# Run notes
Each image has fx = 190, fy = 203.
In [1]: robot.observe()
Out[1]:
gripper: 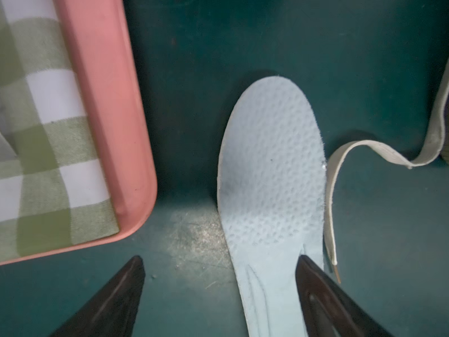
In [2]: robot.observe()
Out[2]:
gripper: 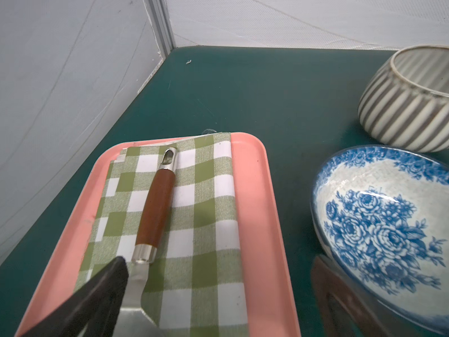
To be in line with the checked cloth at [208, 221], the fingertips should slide 1.0 centimetres to the left.
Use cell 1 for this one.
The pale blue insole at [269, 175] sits 6.8 centimetres from the gripper's fingertips.
